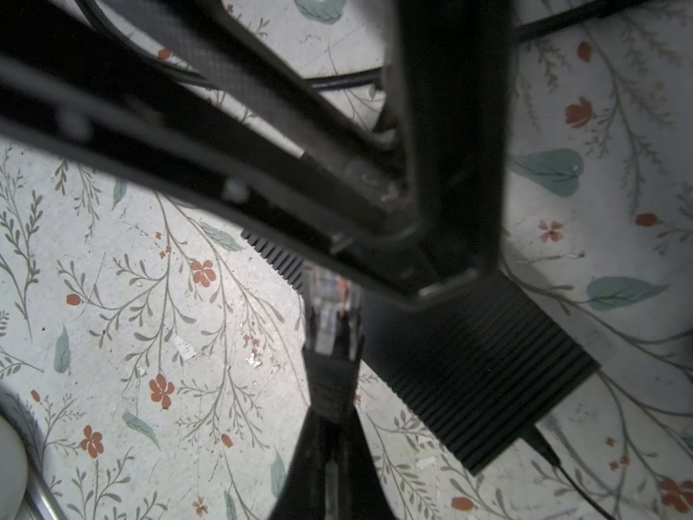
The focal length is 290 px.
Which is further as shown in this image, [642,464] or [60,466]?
[60,466]

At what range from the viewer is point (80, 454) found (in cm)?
18.4

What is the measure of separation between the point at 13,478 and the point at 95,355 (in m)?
0.091

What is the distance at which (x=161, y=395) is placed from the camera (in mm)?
173

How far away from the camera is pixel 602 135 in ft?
0.434

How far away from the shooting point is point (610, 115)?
0.131 metres

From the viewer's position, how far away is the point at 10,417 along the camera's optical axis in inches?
7.48

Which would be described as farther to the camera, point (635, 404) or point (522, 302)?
point (635, 404)

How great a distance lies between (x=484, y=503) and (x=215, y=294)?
173 millimetres

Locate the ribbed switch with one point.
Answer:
(472, 360)

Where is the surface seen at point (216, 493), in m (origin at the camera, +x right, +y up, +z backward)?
(-0.077, -0.130, -0.173)

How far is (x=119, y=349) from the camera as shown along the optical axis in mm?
174

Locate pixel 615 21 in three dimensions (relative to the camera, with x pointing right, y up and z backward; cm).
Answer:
(11.5, 9.5, -12.8)

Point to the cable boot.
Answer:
[331, 380]

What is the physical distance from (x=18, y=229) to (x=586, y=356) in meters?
0.312

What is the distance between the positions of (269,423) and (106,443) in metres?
0.112

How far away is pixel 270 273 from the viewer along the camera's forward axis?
158mm

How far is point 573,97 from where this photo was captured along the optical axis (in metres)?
0.132
